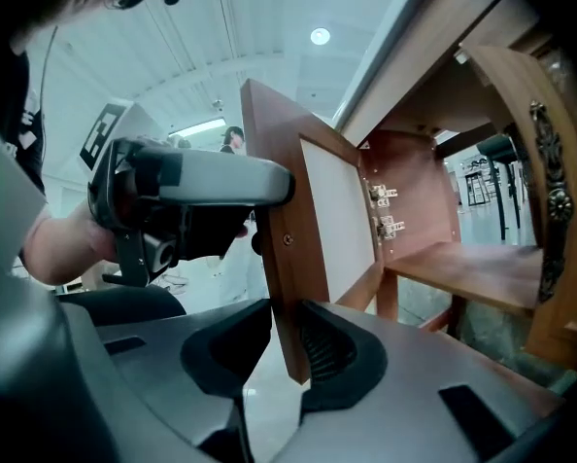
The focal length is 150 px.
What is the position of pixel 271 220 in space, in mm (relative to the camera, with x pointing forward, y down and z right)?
(101, -8, -12)

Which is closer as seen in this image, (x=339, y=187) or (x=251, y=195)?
(x=251, y=195)

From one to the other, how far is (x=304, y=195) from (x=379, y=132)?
0.371 m

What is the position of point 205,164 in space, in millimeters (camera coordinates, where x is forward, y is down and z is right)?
(67, -35, -44)

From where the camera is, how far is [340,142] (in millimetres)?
176

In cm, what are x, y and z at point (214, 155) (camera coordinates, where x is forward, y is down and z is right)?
(6.8, -4.1, -4.0)

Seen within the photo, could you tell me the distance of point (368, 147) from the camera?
0.303 m

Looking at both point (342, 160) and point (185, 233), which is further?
point (342, 160)

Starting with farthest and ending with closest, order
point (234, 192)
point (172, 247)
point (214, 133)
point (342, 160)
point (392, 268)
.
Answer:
point (214, 133) > point (392, 268) > point (342, 160) > point (172, 247) > point (234, 192)

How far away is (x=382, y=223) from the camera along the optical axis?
0.301m

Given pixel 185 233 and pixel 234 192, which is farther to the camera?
pixel 185 233

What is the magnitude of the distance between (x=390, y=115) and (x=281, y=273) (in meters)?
0.271

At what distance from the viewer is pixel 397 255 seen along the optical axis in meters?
0.306

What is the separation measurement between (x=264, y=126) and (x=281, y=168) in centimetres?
5.0

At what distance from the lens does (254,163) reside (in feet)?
0.247

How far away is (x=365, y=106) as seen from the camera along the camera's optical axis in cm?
19.8

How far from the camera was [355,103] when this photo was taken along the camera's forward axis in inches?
8.41

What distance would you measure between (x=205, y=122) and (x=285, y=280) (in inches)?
123.25

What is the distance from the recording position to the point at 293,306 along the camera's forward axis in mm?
102

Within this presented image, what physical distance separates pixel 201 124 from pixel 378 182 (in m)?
3.058

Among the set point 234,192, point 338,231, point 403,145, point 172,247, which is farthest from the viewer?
point 403,145

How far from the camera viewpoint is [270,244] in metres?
0.101

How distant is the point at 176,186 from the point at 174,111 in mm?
3346
